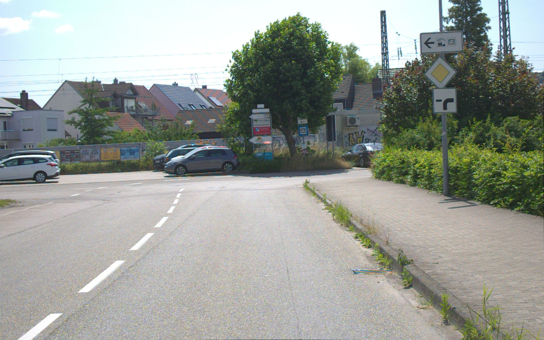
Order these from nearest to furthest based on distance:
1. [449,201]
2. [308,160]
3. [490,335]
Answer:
1. [490,335]
2. [449,201]
3. [308,160]

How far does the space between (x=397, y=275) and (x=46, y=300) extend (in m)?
4.06

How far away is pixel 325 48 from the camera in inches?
2191

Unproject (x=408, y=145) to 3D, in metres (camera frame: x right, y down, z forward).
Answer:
(5.01, -0.75, 35.05)

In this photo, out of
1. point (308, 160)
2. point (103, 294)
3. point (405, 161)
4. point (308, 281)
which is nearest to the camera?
point (103, 294)

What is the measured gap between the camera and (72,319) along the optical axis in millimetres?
8831

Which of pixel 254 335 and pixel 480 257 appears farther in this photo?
pixel 480 257

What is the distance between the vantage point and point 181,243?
15955 mm

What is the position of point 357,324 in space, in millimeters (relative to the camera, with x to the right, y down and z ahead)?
(759, 1367, 8437)

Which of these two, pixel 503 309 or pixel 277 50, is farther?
pixel 277 50

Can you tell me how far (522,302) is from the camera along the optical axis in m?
8.36

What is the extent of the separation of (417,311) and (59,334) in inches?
128

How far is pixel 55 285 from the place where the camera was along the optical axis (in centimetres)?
1148

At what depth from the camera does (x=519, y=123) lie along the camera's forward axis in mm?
34587

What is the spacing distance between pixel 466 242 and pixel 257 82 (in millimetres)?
42905

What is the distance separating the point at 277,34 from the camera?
56.7 metres

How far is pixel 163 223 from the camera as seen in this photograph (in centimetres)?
2035

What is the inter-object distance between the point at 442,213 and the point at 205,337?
429 inches

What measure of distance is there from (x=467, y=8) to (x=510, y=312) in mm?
35385

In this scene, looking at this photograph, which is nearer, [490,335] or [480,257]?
[490,335]

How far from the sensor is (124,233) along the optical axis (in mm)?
18437

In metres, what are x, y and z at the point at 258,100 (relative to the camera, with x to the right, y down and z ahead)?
(-0.65, -3.75, 55.74)

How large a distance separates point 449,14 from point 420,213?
81.7 feet
